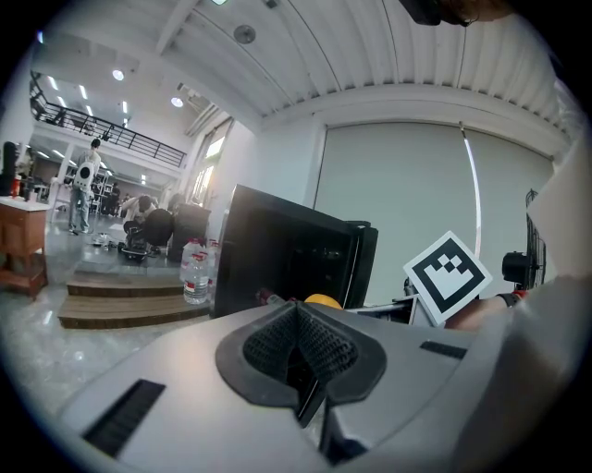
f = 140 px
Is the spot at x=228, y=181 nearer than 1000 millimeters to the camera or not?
No.

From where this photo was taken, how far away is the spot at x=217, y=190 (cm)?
268.6 centimeters.

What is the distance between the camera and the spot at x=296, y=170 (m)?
1.694 meters.

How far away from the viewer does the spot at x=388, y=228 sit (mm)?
1315 millimeters.

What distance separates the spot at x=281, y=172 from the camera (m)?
1.817 meters.

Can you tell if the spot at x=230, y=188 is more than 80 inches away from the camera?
Yes.

